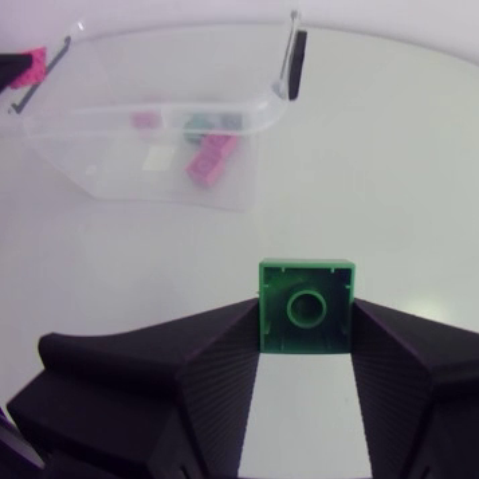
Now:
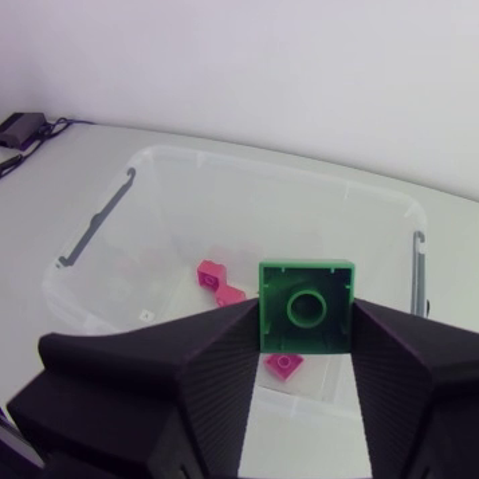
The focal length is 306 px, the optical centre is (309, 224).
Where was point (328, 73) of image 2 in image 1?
out of view
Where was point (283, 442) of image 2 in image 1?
[214, 248]
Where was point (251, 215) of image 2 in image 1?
[165, 45]
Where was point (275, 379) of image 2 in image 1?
[204, 189]
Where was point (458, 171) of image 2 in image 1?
[379, 13]
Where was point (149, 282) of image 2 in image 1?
[91, 133]
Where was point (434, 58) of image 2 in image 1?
out of view
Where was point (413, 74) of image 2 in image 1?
out of view
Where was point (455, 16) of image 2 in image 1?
out of view
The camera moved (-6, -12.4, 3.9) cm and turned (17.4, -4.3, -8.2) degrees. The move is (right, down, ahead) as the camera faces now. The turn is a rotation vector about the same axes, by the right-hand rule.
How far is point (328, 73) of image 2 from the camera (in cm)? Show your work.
In image 1: out of view, so can't triangulate
Depth ≈ 45.3 cm
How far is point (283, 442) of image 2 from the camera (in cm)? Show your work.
In image 1: (214, 248)
Lens distortion: too large to triangulate
Depth ≈ 26.2 cm
